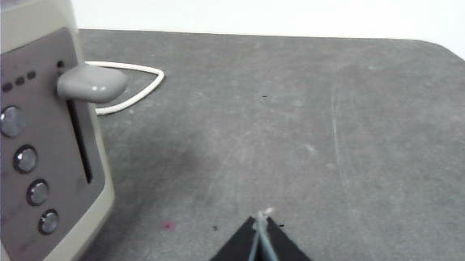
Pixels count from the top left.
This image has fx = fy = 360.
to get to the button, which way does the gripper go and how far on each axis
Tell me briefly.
Roughly 11.6 cm to the left, 0.5 cm up and 5.0 cm forward.

